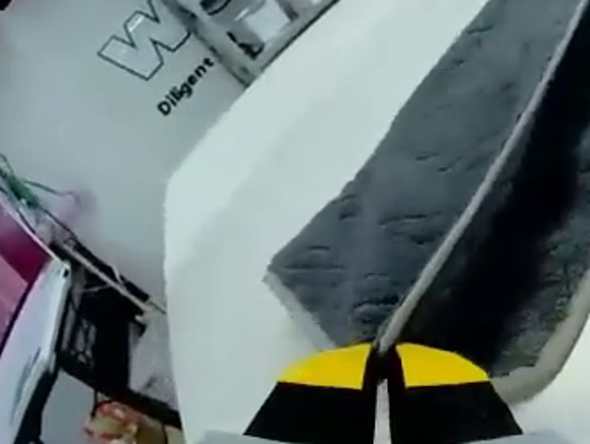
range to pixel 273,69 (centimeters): 102.4
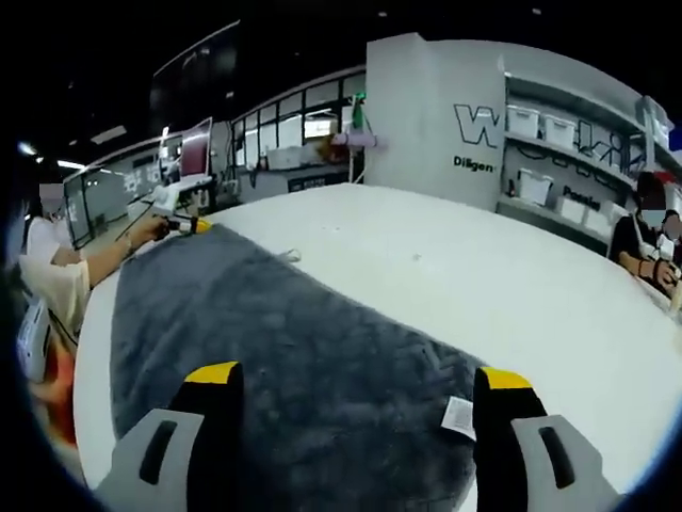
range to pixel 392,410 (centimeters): 14.3
